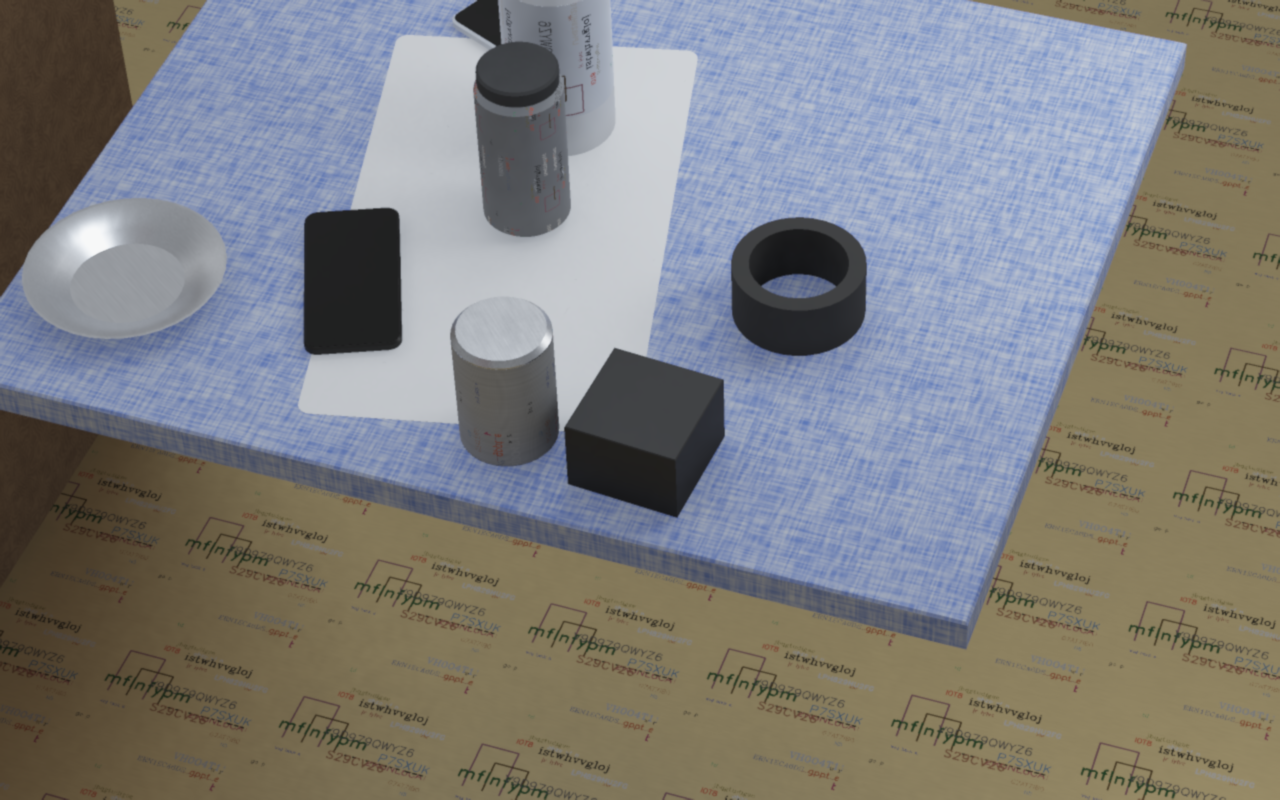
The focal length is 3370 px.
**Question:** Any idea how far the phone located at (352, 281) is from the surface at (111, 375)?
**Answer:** roughly 0.7 feet

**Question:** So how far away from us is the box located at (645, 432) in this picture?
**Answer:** roughly 7.9 feet

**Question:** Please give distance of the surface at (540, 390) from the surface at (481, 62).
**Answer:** roughly 0.9 feet

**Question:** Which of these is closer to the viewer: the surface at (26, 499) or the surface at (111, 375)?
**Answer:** the surface at (111, 375)

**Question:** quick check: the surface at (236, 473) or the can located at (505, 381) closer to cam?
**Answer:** the can located at (505, 381)

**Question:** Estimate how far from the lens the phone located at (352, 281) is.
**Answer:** roughly 8.6 feet

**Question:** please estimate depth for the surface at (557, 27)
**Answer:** roughly 8.6 feet

